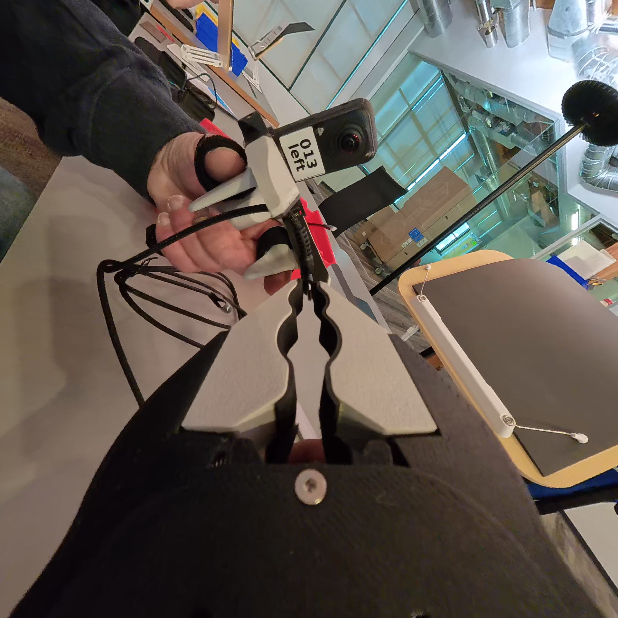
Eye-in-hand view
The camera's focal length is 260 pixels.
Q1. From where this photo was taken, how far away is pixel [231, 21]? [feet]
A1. I'd estimate 3.2 feet.

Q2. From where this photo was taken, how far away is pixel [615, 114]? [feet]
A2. I'd estimate 4.3 feet.

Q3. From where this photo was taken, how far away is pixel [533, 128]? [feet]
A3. I'd estimate 11.7 feet.

